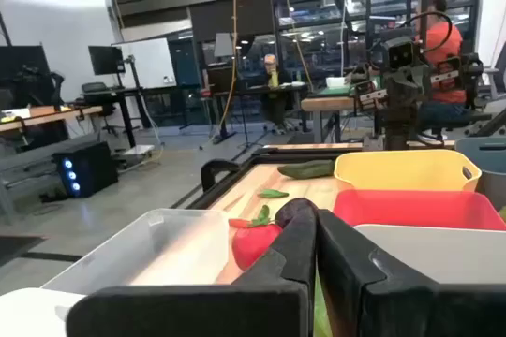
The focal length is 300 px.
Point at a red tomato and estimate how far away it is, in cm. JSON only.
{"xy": [252, 239], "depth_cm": 35.5}
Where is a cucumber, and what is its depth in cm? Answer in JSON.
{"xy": [317, 168], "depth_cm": 70.2}
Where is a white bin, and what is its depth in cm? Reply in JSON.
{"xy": [463, 256], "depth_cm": 29.1}
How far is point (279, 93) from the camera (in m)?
4.29
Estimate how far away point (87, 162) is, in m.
3.20
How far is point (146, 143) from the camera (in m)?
4.86
